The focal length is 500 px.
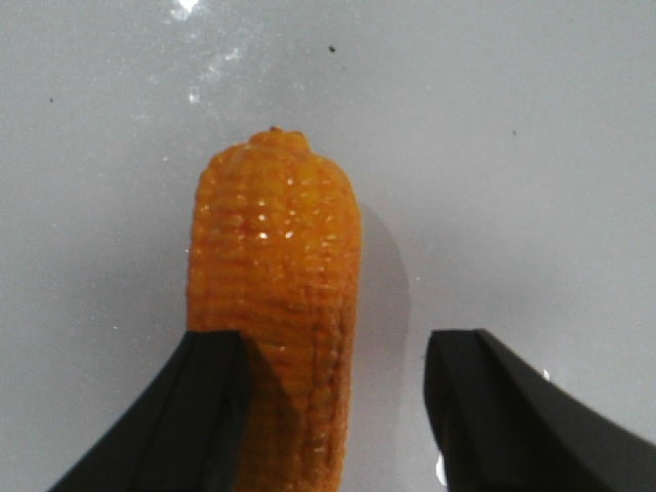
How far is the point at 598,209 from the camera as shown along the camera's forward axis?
158mm

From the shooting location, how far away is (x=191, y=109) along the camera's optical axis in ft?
0.559

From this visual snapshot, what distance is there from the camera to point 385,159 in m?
0.164

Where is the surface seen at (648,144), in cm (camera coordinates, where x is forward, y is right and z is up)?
(15.7, 10.0, 2.8)

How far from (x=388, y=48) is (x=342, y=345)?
0.321ft

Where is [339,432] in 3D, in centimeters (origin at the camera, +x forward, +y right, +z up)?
(12.8, 0.4, -5.0)

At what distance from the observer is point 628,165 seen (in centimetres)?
15.8

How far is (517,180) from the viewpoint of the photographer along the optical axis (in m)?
0.160

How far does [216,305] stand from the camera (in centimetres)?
12.1

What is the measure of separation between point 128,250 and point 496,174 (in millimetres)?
124

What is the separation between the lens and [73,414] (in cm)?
17.3

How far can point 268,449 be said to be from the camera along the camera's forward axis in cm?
12.0

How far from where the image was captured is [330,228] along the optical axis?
0.125 m

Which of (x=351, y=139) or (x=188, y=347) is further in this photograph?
(x=351, y=139)

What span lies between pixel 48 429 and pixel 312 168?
0.431 feet

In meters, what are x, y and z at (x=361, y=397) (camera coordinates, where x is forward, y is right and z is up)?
(0.164, 0.012, -0.053)

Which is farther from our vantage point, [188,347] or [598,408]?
[598,408]

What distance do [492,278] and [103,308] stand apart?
12.9 cm

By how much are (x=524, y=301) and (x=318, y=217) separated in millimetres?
78

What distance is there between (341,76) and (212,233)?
0.240 ft
